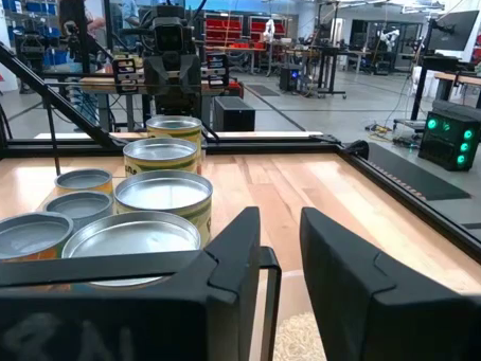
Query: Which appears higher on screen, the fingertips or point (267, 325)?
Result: The fingertips
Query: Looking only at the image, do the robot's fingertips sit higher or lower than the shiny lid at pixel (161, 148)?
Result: Lower
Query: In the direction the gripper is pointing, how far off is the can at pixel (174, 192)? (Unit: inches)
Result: 5 inches
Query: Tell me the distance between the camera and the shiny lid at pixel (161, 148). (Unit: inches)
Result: 13 inches
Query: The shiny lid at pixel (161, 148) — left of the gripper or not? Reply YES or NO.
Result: YES
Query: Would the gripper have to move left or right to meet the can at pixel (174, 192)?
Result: Left
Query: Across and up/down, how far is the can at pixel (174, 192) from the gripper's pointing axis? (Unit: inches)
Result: Left 3 inches / down 2 inches
